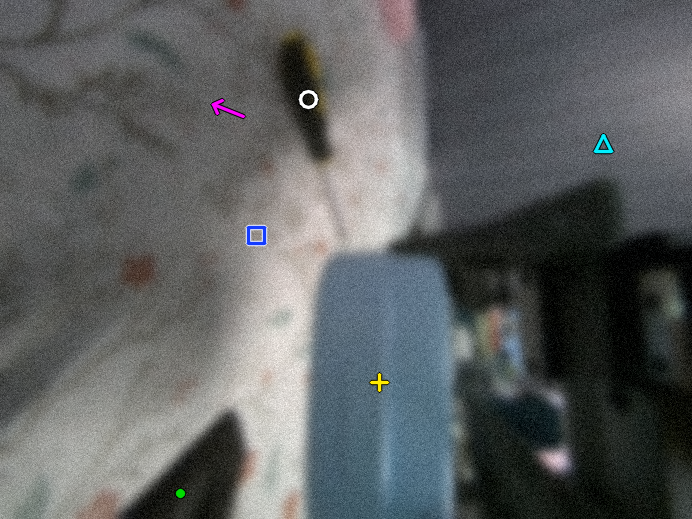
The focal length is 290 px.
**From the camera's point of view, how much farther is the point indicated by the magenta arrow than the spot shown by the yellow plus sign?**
8.9cm

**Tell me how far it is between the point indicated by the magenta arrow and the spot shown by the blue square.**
7.1cm

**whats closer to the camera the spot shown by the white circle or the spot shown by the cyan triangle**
the spot shown by the white circle

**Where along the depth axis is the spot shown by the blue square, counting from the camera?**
18.5cm

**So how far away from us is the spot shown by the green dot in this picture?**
6.4cm

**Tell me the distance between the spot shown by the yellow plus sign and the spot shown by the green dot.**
4.8cm

